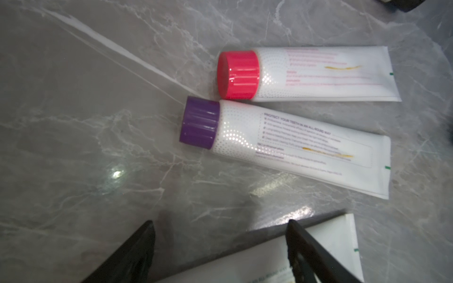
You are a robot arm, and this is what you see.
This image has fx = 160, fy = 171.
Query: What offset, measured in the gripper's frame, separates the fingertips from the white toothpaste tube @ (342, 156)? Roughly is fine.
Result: Right by 3 inches / up by 1 inch / forward by 1 inch
